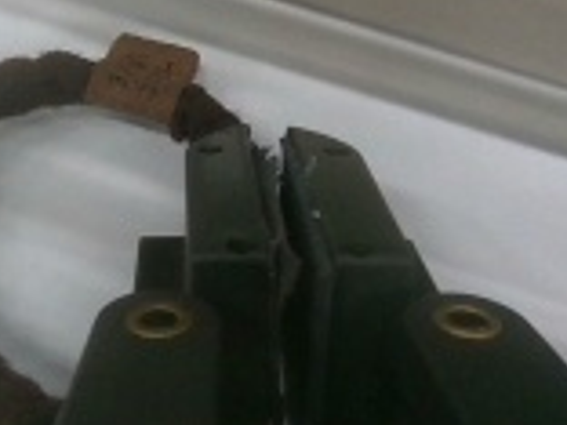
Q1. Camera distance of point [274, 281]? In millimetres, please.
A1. 80 millimetres

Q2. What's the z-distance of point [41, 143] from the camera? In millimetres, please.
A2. 124 millimetres

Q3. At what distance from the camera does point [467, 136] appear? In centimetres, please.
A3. 13.6 centimetres

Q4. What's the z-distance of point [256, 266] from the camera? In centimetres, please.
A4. 7.6 centimetres

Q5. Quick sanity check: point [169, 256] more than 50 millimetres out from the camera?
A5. yes

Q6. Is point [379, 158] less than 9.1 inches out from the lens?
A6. yes

